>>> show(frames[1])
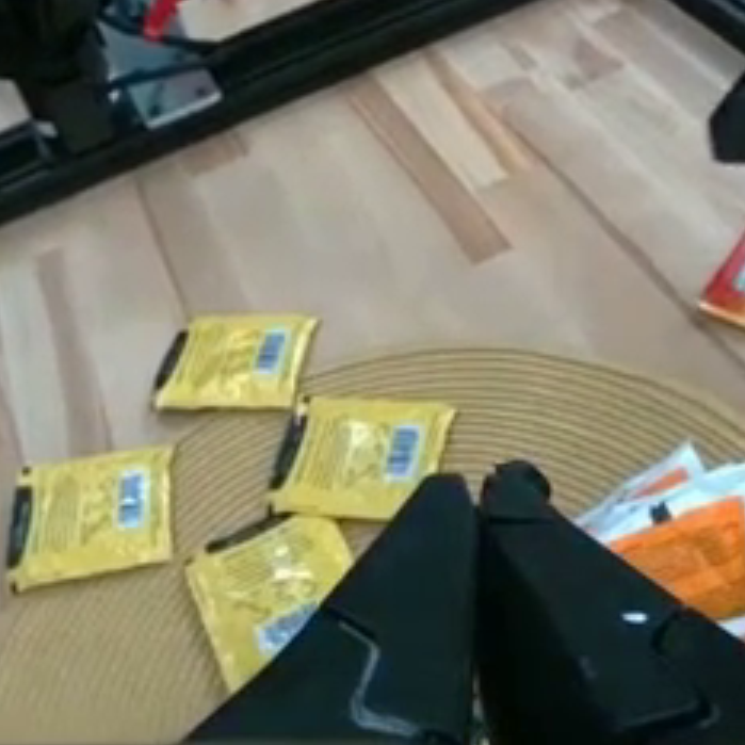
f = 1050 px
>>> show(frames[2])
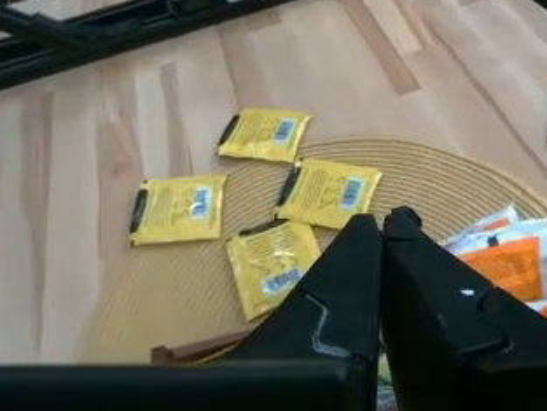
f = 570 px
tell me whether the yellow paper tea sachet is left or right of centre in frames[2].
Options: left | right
left
